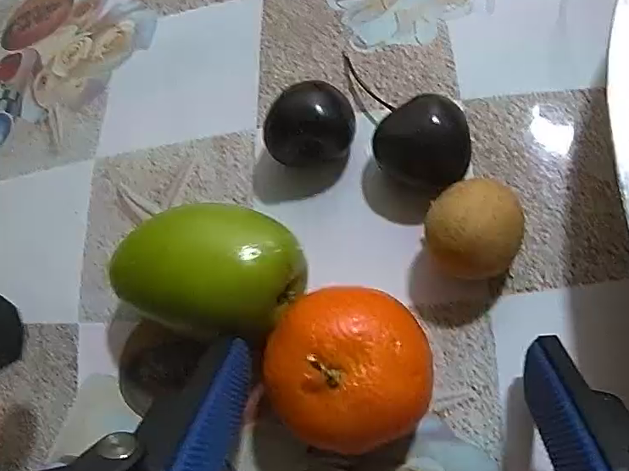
1. How wide do my fingers need to spread to hold the tangerine near <349, 356>? Roughly is fine. Don't use digits.
Four centimetres
2. Does the width of the small tan ball-shaped fruit near <476, 222> exceed 5.1 centimetres? True or false?
False
